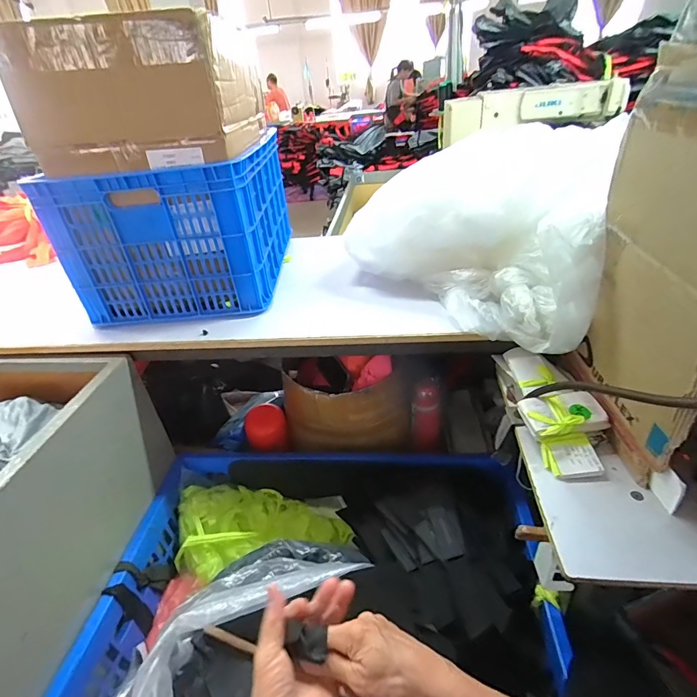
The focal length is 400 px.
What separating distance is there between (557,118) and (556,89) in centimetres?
10.0

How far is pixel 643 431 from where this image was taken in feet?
1.729

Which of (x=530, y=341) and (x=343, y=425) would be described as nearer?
(x=530, y=341)

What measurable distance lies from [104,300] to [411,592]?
82.0cm

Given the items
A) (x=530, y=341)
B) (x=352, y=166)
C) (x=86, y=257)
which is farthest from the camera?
(x=352, y=166)

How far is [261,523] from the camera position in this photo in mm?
959

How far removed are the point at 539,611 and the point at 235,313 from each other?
0.806 m

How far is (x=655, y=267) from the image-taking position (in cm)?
48.2

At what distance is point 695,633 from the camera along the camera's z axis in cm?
77.3

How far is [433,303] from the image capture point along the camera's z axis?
851 millimetres

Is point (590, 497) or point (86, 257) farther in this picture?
point (86, 257)

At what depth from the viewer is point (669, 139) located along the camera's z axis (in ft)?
1.536

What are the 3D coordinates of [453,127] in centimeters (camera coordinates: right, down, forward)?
(38.7, -81.7, 147.8)

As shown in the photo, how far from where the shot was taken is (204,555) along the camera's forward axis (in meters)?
0.909

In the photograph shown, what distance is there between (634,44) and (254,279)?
72.37 inches

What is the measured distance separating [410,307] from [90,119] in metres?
0.709

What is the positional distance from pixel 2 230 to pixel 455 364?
64.65 inches

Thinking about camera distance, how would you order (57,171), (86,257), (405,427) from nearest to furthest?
1. (57,171)
2. (86,257)
3. (405,427)

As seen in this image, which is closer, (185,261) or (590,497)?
(590,497)

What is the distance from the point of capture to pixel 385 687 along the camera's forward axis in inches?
13.18

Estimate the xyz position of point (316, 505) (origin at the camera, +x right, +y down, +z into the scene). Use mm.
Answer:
(-81, 399, 1017)

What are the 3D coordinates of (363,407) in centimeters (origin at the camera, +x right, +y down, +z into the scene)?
(3.5, 13.5, 92.4)

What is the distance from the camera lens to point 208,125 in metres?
0.715
